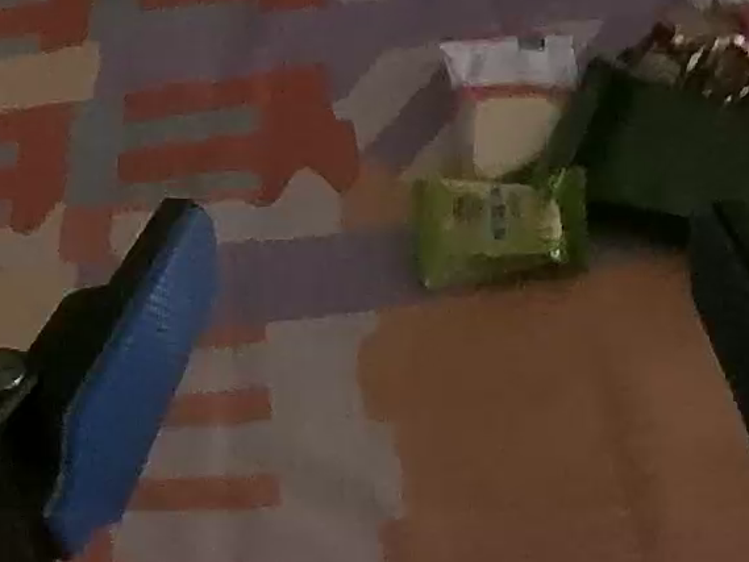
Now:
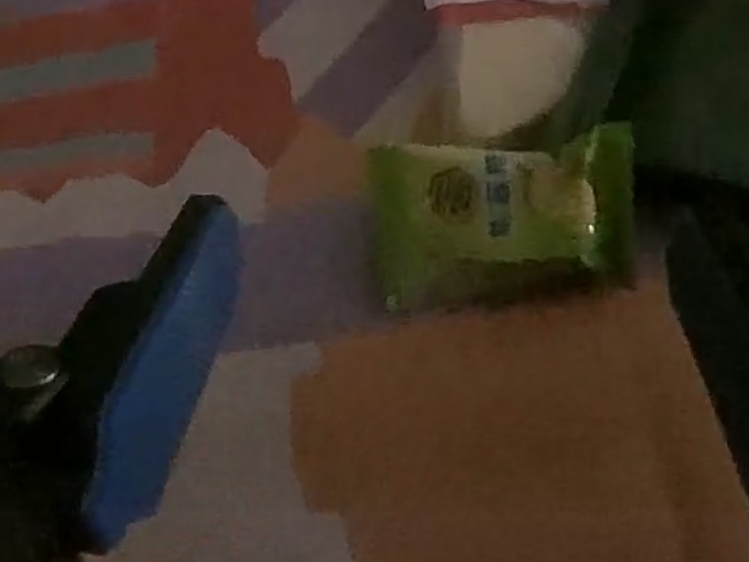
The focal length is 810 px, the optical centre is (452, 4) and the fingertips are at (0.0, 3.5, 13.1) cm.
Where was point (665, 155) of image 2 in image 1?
[613, 190]
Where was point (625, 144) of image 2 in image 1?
[581, 181]
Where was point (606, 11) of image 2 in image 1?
[575, 93]
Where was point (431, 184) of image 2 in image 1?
[454, 206]
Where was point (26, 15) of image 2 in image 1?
[153, 83]
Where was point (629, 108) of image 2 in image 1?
[588, 158]
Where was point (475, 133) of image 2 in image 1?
[485, 173]
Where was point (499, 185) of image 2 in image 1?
[499, 206]
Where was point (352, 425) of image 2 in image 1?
[400, 369]
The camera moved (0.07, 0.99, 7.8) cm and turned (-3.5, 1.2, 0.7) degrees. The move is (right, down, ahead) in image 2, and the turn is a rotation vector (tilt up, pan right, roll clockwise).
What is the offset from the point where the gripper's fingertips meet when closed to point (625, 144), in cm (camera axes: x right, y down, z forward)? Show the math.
Match in image 1: (581, 181)
Lens distortion: small
Corrected for the turn = (581, 181) rotated by (3.5, -1.2, -0.7) degrees = (564, 128)
Shift in x = 564 - 625 = -61 px
Pixels from centre = 564 - 452 = 112 px
Depth = (focal length · move right - pixels from centre · move ahead) / shift = (810 · 0.07 - 112 · 7.8) / (-61) = (56.7 - 873.6) / (-61) = -816.9 / (-61) = 13.4 cm
Right of the camera = (x - centre x) · depth / focal length = (625 - 452) · 13.4 / 810 = 2.9 cm
Down from the camera = (y - centre y) · depth / focal length = (144 - 4) · 13.4 / 810 = 2.3 cm
Offset = (right, down, depth) - fingertips = (2.9, 2.3, 13.4) - (0.0, 3.5, 13.1) = (2.9, -1.2, 0.3) cm
Between the fingers? maybe
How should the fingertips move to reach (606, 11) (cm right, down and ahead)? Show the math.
Match in image 1: (575, 93)
Lens distortion: small
Corrected for the turn = (575, 93) rotated by (3.5, -1.2, -0.7) degrees = (558, 42)
Shift in x = 558 - 606 = -48 px
Pixels from centre = 558 - 452 = 106 px
Depth = (focal length · move right - pixels from centre · move ahead) / shift = (810 · 0.07 - 106 · 7.8) / (-48) = (56.7 - 826.8) / (-48) = -770.1 / (-48) = 16.0 cm
Right of the camera = (x - centre x) · depth / focal length = (606 - 452) · 16.0 / 810 = 3.0 cm
Down from the camera = (y - centre y) · depth / focal length = (11 - 4) · 16.0 / 810 = 0.1 cm
Offset = (right, down, depth) - fingertips = (3.0, 0.1, 16.0) - (0.0, 3.5, 13.1) = (3.0, -3.4, 2.9) cm
Between the fingers? no
